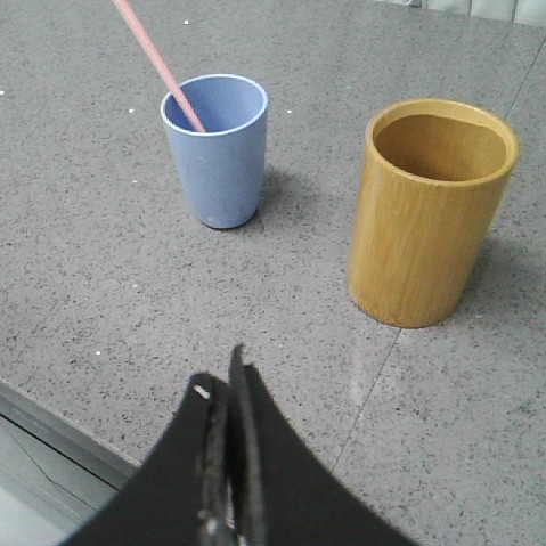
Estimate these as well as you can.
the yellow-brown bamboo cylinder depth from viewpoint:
14.3 in
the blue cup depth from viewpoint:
15.9 in
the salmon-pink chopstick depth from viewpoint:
15.7 in
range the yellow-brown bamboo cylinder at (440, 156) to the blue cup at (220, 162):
5.8 in
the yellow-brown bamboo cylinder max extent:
5.8 in
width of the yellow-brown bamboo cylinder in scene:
3.0 in
